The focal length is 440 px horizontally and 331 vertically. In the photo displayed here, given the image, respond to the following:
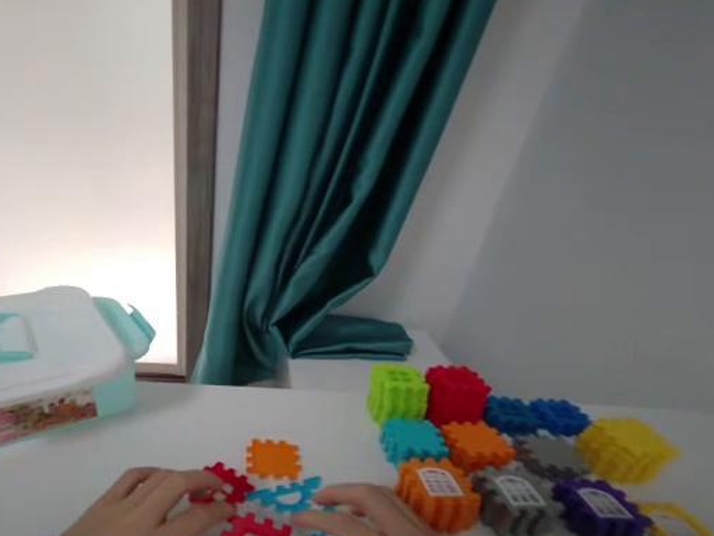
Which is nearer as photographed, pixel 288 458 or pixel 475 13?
pixel 288 458

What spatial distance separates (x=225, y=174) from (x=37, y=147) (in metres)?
0.55

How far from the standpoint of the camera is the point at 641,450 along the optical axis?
515 mm

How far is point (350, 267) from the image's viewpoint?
1092 mm

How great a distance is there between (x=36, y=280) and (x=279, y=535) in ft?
4.15

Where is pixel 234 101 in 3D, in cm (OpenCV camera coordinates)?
(-25.5, -46.8, 89.3)

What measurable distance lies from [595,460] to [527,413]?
0.07 m

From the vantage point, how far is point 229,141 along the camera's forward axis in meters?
0.93

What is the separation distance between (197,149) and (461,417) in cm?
83.0

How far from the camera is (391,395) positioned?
1.666 feet

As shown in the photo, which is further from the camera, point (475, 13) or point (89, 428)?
point (475, 13)

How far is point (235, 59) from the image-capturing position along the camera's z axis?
84.7cm

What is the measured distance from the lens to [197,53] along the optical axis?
82.0 centimetres

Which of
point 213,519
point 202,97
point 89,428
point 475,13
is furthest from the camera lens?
point 202,97

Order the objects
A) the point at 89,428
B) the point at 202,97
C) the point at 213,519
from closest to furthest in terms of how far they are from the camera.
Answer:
the point at 213,519 < the point at 89,428 < the point at 202,97

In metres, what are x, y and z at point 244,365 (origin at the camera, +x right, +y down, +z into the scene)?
(-0.313, 0.365, 1.188)

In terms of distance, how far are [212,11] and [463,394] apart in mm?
939

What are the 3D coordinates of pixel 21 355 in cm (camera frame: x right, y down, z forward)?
(-31.4, 11.2, 34.4)

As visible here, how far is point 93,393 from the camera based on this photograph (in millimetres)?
407

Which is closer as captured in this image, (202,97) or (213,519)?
(213,519)

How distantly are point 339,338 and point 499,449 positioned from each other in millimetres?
781

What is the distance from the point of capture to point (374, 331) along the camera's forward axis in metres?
1.26

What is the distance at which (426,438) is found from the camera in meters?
0.47
